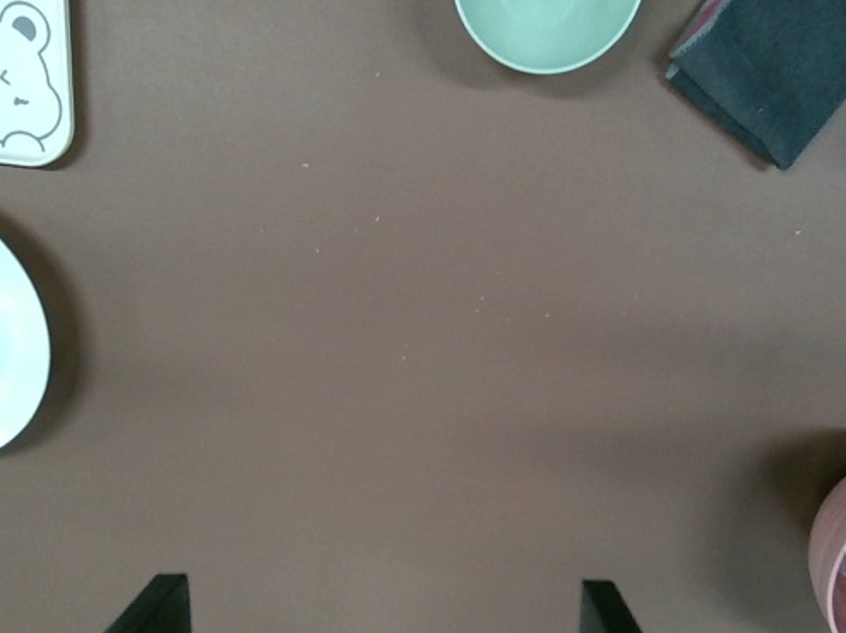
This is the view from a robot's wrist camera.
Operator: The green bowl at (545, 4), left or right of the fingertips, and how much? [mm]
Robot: Right: 89 mm
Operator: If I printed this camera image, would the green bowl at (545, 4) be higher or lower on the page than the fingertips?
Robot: Higher
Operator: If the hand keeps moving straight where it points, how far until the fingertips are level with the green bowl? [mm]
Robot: Around 315 mm
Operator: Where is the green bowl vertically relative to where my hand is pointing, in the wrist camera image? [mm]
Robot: Up: 263 mm
